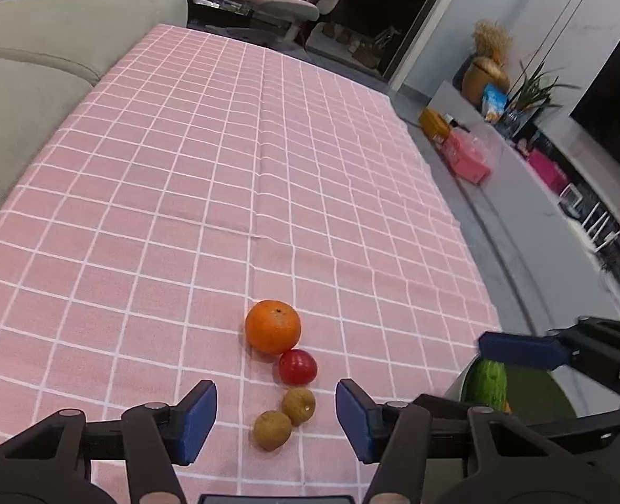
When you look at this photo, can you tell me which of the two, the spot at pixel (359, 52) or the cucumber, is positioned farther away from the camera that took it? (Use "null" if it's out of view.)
The spot at pixel (359, 52)
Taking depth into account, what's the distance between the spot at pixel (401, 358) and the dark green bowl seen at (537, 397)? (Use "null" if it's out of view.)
15 centimeters
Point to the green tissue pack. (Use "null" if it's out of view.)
null
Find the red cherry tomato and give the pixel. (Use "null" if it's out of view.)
(298, 366)
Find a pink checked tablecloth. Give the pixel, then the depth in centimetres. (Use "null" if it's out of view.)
(169, 197), 37 centimeters
